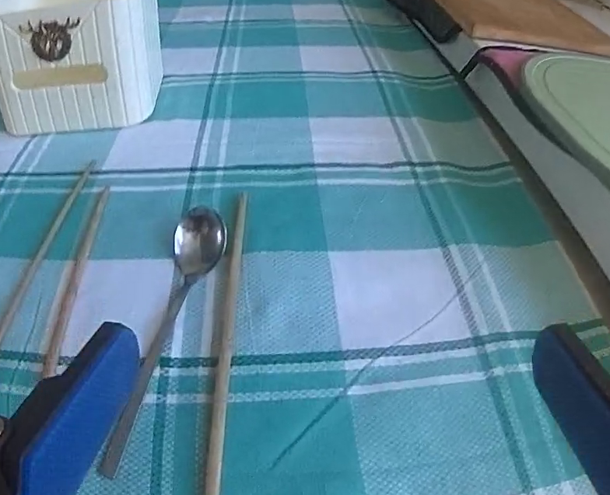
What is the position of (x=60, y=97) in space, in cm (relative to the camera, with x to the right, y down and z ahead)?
(-22.6, -12.9, 37.9)

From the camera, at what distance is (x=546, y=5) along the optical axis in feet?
1.76

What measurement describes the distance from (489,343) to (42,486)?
0.25 metres

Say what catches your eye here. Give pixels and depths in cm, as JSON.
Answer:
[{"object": "cream utensil box", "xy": [72, 54], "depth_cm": 35.1}]

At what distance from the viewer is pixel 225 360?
0.830 feet

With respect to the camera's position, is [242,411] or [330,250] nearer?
[242,411]

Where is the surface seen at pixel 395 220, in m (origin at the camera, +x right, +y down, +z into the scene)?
(0.065, -0.019, 0.341)

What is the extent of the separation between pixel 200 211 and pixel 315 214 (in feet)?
0.28

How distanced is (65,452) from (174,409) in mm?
160

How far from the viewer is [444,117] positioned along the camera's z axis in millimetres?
447

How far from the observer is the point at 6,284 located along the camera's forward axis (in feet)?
0.92

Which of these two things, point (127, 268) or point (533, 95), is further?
point (533, 95)

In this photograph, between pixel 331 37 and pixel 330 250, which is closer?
pixel 330 250

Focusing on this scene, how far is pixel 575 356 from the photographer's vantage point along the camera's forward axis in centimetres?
9.2

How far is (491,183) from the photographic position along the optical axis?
1.229 feet

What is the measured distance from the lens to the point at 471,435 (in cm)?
22.4

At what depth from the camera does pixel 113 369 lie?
4.19 inches

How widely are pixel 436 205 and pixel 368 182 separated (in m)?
0.06
